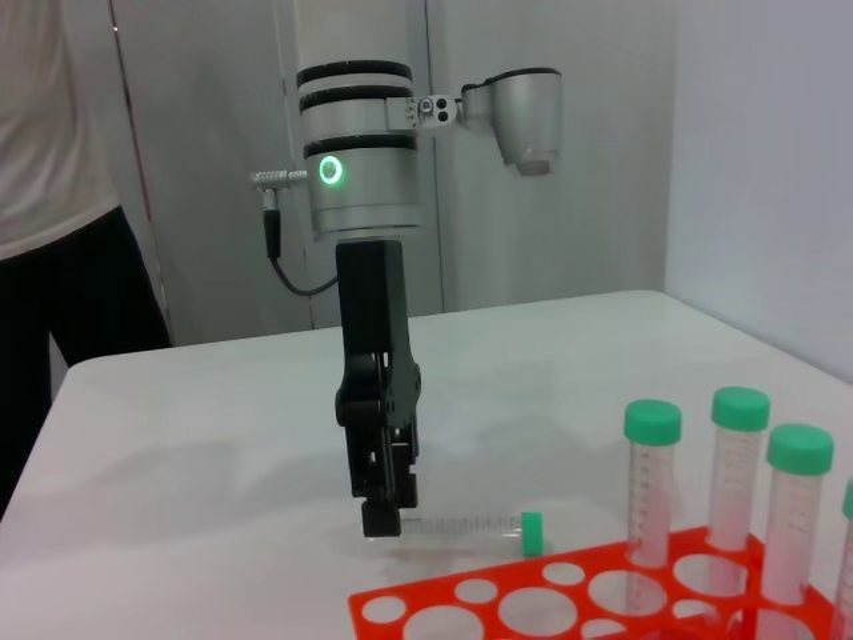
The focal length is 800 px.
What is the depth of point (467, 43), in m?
1.54
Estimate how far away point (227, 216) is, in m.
1.94
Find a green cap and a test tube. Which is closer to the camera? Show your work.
Green cap: at (801, 447), depth ≈ 28.5 cm
Test tube: at (741, 410), depth ≈ 31.8 cm
Compare the depths: 28.5 < 31.8
Closer: green cap
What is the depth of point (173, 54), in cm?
179.0
